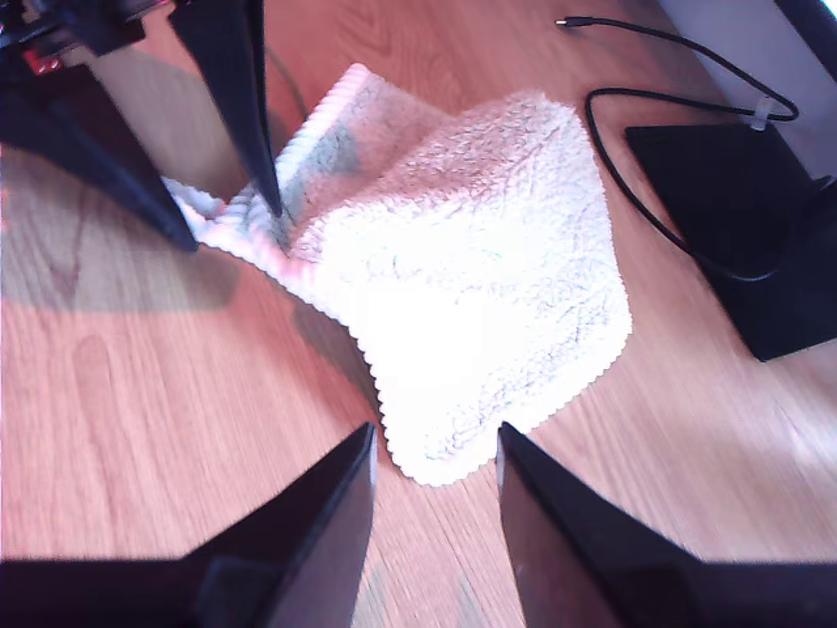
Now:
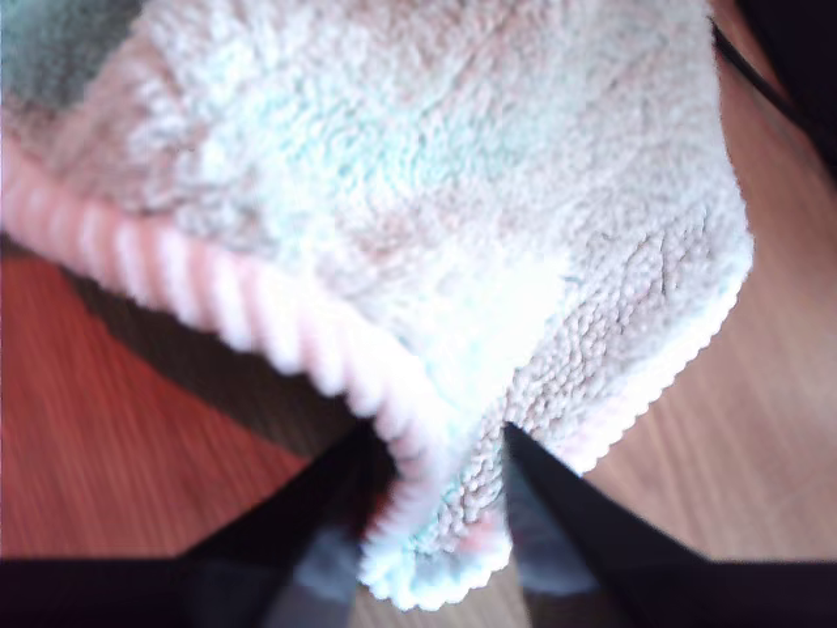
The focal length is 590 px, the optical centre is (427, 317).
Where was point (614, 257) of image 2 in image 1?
[551, 316]
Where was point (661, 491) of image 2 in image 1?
[588, 456]
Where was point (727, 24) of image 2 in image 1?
[635, 183]
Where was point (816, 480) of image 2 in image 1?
[689, 460]
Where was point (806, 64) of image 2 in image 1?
[687, 207]
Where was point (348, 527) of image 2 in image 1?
on the gripper
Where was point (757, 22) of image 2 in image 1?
[654, 181]
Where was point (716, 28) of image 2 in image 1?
[625, 186]
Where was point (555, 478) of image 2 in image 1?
on the gripper
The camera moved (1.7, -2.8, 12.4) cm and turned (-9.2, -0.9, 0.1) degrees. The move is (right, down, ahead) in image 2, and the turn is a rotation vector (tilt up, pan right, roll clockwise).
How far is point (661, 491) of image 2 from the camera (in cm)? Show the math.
Match in image 1: (588, 456)
Lens distortion: small
With the camera's turn undone = (588, 456) rotated by (9.2, 0.9, -0.1) degrees = (594, 359)
Parallax in y = 359 - 491 = -132 px
Pixels from centre = 359 - 317 = 42 px
Depth = (focal length * move down - pixels from centre * move ahead) / parallax = (590 * (-2.8) - 42 * 12.4) / (-132) = (-1652 - 520.8) / (-132) = -2172.8 / (-132) = 16.5 cm
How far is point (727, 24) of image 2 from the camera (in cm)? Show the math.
Match in image 1: (635, 183)
Lens distortion: small
With the camera's turn undone = (635, 183) rotated by (9.2, 0.9, -0.1) degrees = (656, 77)
Parallax in x = 656 - 727 = -71 px
Pixels from centre = 656 - 427 = 229 px
Depth = (focal length * move right - pixels from centre * move ahead) / parallax = (590 * 1.7 - 229 * 12.4) / (-71) = (1003 - 2839.6) / (-71) = -1836.6 / (-71) = 25.9 cm
